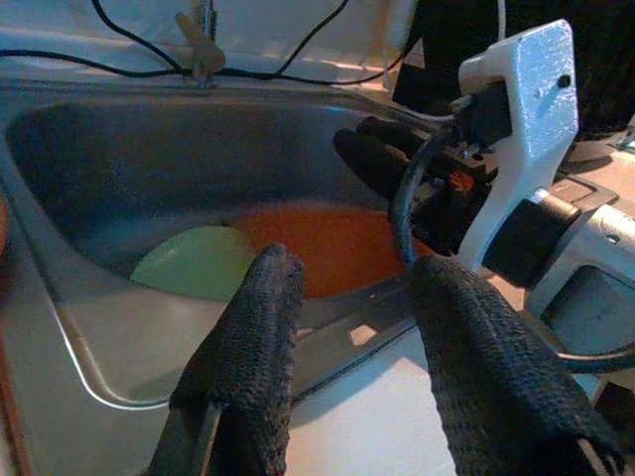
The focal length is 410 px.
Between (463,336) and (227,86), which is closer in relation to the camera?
(463,336)

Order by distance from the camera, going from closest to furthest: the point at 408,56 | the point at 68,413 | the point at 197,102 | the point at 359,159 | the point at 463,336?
1. the point at 463,336
2. the point at 68,413
3. the point at 359,159
4. the point at 197,102
5. the point at 408,56

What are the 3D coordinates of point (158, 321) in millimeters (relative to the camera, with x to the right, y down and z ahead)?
(-66, 33, 163)

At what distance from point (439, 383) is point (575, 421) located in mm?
27

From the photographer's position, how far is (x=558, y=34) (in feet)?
0.49

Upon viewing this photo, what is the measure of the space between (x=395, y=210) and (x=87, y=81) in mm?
422

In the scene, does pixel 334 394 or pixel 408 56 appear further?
pixel 408 56

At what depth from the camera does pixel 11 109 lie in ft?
1.14

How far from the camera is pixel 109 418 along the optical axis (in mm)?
127

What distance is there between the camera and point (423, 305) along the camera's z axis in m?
0.09

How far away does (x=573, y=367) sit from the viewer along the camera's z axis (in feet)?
0.49

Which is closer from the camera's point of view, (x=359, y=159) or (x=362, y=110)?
(x=359, y=159)

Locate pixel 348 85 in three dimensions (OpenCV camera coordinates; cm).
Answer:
(4.8, -25.6, 66.0)

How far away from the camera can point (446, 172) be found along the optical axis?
0.651 ft

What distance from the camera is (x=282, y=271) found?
0.290ft

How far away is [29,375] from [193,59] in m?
0.44

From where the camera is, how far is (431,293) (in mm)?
86

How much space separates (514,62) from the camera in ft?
0.46

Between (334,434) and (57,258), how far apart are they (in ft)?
0.49

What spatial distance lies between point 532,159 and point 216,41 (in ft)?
1.72

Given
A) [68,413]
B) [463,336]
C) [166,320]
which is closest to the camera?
[463,336]

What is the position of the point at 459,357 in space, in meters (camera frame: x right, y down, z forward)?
(0.024, 0.020, 0.069)

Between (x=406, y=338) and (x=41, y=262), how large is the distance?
177 millimetres
